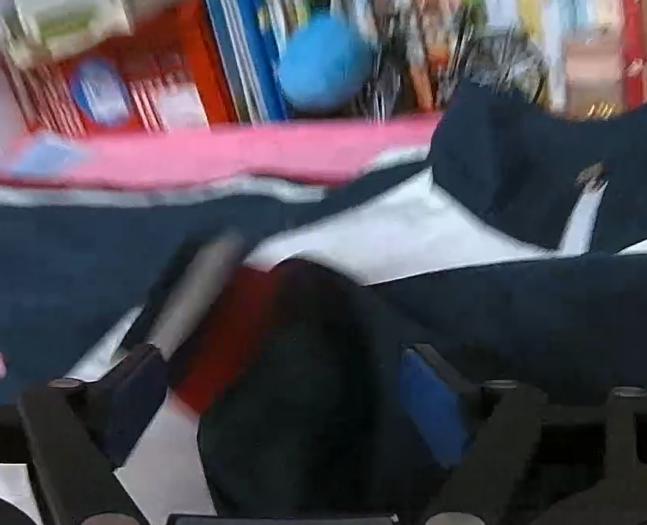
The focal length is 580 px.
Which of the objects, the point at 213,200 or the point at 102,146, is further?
the point at 102,146

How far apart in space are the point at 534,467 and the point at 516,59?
15.95 inches

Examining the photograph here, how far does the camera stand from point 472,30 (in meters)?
0.423

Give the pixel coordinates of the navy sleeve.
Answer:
(296, 381)

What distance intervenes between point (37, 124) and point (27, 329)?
0.483 metres

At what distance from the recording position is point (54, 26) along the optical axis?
48.3 cm

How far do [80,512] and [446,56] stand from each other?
44.5 centimetres

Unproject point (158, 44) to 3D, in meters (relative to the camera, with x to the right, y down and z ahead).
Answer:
(-0.152, -0.202, 0.505)

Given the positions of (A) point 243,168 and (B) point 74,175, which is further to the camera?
(B) point 74,175

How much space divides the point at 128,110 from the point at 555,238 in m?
0.467

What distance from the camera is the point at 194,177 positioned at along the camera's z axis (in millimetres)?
458

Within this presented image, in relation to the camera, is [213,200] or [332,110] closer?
[213,200]

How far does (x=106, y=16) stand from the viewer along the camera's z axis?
0.420 meters

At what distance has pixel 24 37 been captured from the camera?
1.745ft

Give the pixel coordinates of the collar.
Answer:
(586,163)

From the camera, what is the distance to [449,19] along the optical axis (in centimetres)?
42.6

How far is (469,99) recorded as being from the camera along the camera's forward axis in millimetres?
337

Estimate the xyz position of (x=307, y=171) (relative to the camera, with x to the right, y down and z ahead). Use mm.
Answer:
(-11, -63, 407)

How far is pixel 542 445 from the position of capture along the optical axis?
3.21 inches
